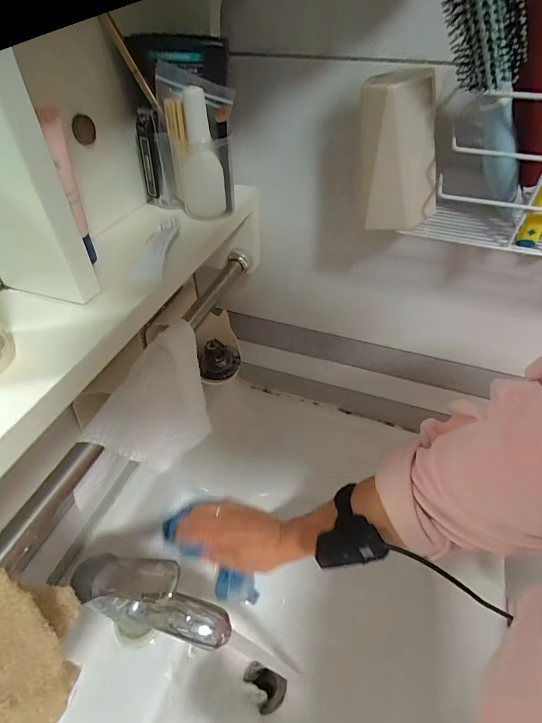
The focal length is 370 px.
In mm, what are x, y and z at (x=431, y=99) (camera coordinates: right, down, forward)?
(116, -190, 271)

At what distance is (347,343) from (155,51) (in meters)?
0.375

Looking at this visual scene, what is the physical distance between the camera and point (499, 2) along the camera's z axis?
0.208 meters

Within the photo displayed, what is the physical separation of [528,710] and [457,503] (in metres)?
0.157

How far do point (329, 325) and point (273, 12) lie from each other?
32.6 cm

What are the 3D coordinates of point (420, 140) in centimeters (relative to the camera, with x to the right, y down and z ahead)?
(11.5, -17.0, 28.8)

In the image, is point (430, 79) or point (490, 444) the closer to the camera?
point (430, 79)

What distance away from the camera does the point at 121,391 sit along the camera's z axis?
0.949 ft

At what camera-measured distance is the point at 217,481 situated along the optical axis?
57.2 cm

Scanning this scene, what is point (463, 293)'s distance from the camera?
1.377ft

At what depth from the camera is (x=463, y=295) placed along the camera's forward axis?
0.421 m

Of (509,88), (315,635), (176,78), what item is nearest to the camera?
(509,88)

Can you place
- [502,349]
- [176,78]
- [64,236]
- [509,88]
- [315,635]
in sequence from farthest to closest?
[315,635], [502,349], [176,78], [509,88], [64,236]

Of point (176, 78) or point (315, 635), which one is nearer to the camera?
point (176, 78)

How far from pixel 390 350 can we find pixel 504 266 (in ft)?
0.556

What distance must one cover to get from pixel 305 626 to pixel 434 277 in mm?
515

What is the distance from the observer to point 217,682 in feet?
1.633

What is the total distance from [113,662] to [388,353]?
495 millimetres

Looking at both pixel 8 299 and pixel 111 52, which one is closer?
pixel 8 299

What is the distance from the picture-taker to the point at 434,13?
0.279 metres

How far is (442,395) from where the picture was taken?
1.728 ft

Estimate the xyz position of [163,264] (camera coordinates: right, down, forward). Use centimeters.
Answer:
(-8.1, -7.2, 27.9)

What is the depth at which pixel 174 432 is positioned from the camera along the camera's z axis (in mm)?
334
